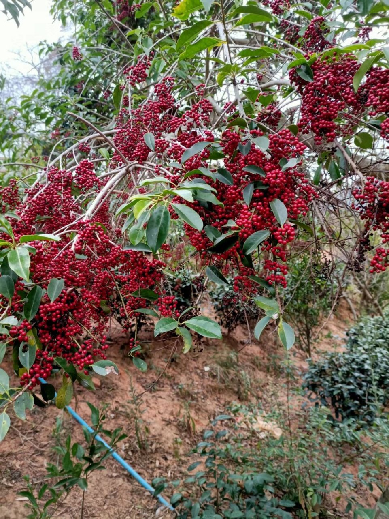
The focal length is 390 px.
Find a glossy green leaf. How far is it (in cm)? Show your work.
Position in the image: (158, 228)
Edge pixels: (153, 251), (163, 205)
Apparent span = √((163 − 153)² + (251 − 205)²) = 47 px
Actual span ≈ 7.9 cm
Depth = focal length × actual span ÷ apparent span = 390 × 7.9 ÷ 47 = 65.6 cm
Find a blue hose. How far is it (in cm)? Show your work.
Position in the image: (115, 455)
Edge pixels: (39, 379), (173, 509)
Apparent span = √((173 − 39)² + (509 − 379)²) = 187 px
Actual span ≈ 76.1 cm
Depth = focal length × actual span ÷ apparent span = 390 × 76.1 ÷ 187 = 158.7 cm
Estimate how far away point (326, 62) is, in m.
0.760
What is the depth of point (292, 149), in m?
0.717
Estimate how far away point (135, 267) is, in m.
0.769
